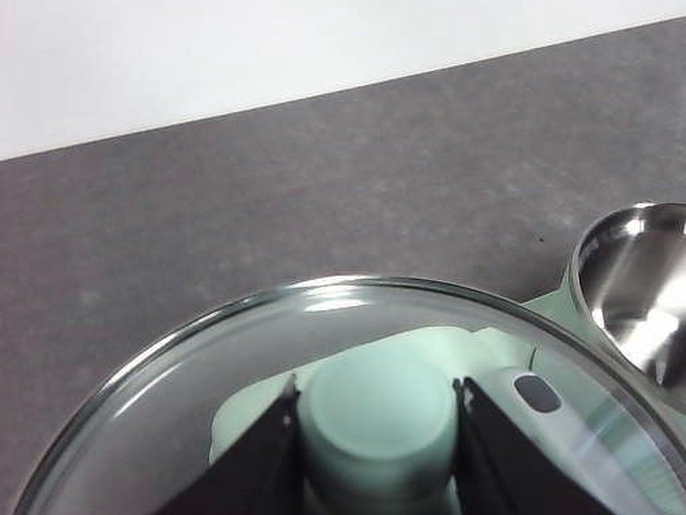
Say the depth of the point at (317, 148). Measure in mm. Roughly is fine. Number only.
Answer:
626
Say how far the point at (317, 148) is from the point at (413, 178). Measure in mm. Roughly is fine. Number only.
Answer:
104
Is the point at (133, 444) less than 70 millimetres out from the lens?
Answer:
No.
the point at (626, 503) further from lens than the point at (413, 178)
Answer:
No.
